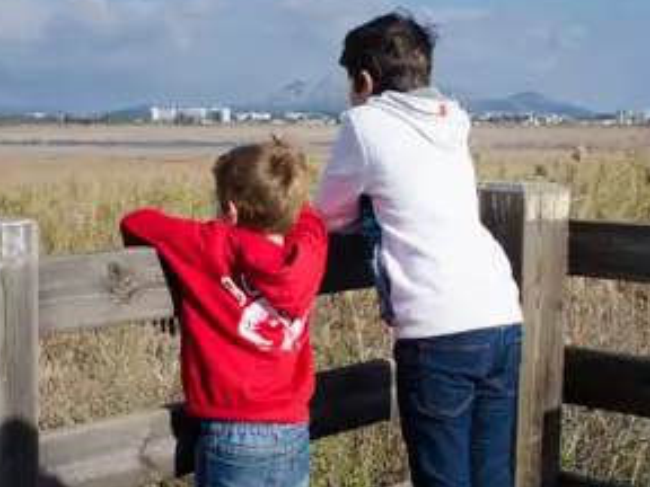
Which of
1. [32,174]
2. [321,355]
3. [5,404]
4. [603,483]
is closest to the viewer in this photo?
[5,404]

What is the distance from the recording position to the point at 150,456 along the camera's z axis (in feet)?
11.9

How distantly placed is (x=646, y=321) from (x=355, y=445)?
8.58ft

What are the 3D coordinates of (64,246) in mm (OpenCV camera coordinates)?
(-1946, 26, 10289)

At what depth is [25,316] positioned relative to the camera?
3201mm

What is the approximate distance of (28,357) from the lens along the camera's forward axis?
322 centimetres

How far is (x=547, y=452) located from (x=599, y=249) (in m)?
0.71

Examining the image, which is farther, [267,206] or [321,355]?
[321,355]

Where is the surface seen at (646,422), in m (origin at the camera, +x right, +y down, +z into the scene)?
(1.51, 0.84, 6.59)

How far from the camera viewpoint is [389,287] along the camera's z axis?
3706 mm

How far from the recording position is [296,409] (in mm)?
3544

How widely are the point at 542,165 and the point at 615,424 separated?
11.4 m

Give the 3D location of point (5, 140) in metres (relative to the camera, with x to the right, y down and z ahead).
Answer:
(-13.63, -4.38, 58.75)

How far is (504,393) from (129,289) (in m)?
1.08

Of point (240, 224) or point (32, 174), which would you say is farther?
point (32, 174)

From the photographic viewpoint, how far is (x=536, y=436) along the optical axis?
4672 millimetres

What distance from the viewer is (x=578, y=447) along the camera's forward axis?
634cm

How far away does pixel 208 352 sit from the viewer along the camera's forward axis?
3.46 m

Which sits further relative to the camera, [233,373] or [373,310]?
[373,310]

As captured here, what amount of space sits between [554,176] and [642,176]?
1.20 meters

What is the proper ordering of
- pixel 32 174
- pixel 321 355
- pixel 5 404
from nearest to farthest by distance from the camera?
pixel 5 404 < pixel 321 355 < pixel 32 174

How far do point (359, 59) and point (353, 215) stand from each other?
1.37ft

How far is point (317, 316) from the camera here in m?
7.73
